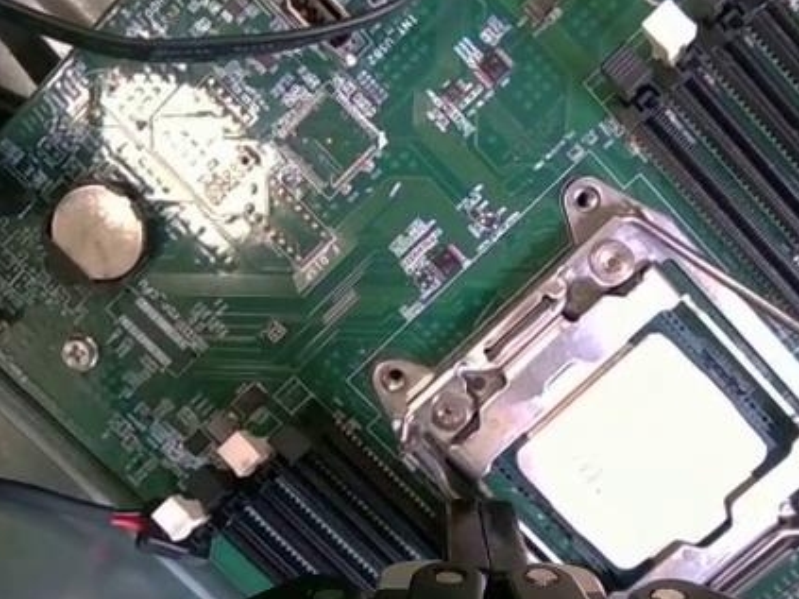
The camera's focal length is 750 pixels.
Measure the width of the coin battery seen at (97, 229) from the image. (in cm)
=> 2.2
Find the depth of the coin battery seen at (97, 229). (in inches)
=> 6.1
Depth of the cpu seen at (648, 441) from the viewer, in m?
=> 0.156
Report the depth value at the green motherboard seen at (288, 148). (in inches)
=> 6.1
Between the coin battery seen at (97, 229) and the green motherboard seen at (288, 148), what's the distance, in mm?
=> 43
